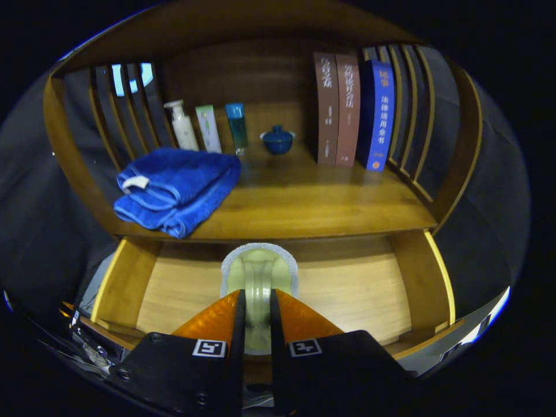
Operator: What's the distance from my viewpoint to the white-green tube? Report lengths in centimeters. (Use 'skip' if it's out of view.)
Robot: 36.5 centimetres.
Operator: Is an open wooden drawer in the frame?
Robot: Yes.
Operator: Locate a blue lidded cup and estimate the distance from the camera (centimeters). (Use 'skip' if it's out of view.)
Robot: x=278, y=139, 36.3 centimetres
